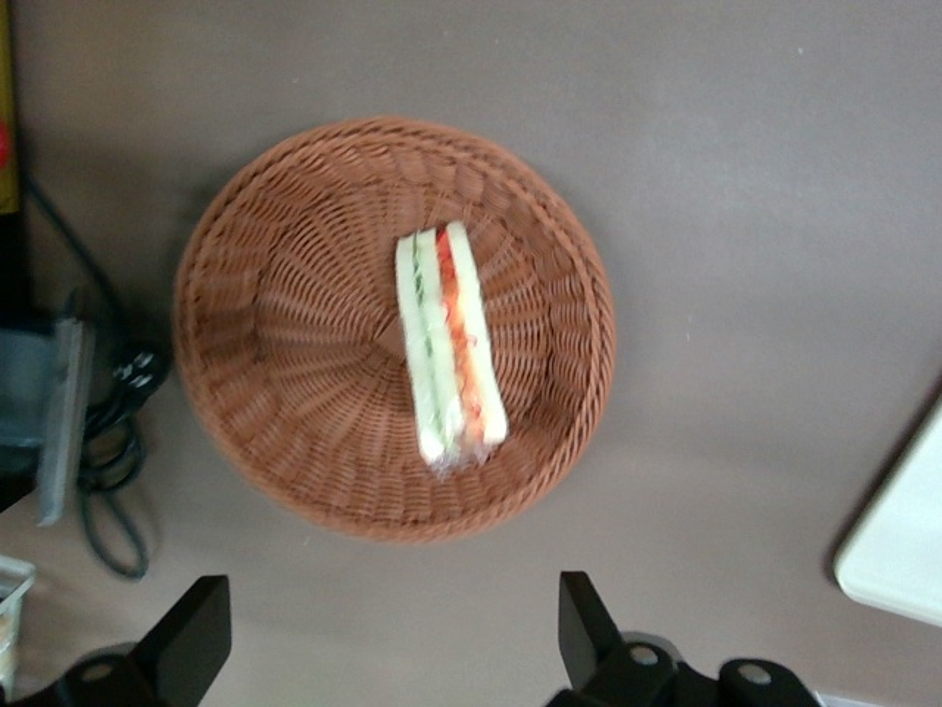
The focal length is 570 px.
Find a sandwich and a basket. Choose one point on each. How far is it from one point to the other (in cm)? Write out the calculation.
Sandwich: pixel (448, 345), depth ≈ 33.2 cm
Basket: pixel (295, 339), depth ≈ 41.6 cm
Gap in the image plane ≈ 11.6 cm
Depth gap = 41.6 - 33.2 = 8.4 cm
Total distance = √(gap in the image plane² + depth gap²) = √(11.6² + 8.4²) = 14.3 cm
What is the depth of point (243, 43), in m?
0.364
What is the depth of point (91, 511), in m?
0.485
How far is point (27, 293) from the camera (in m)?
0.422
